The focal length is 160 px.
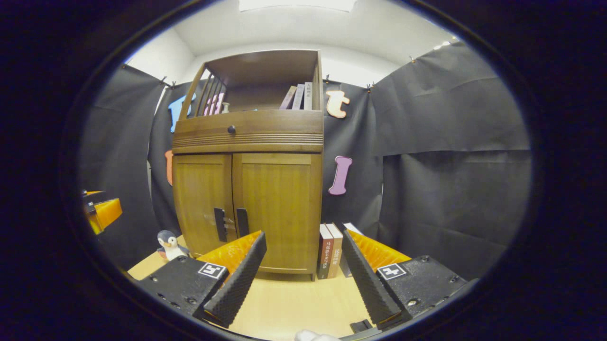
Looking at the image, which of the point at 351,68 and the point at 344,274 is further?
the point at 351,68

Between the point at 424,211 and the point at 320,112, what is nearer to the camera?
the point at 320,112

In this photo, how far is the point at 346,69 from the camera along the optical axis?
3.470ft

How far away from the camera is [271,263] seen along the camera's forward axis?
479mm

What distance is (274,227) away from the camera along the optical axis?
18.15 inches

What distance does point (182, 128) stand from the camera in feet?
1.310

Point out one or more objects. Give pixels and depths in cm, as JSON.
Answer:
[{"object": "books", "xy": [326, 251], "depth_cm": 50.5}]

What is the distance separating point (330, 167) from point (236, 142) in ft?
2.442

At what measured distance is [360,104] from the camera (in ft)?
3.533

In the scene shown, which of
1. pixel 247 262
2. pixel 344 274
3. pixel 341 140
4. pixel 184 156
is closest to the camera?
pixel 247 262

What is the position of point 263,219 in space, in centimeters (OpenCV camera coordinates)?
(-13.5, 16.6, 45.7)

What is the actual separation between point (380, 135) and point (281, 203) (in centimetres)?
97.4

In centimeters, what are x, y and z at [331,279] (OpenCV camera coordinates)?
(12.2, 54.6, 52.5)

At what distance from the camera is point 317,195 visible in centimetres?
45.1

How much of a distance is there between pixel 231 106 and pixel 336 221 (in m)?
1.193

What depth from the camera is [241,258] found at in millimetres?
92

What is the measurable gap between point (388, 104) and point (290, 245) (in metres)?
1.161

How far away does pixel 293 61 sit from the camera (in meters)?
0.549
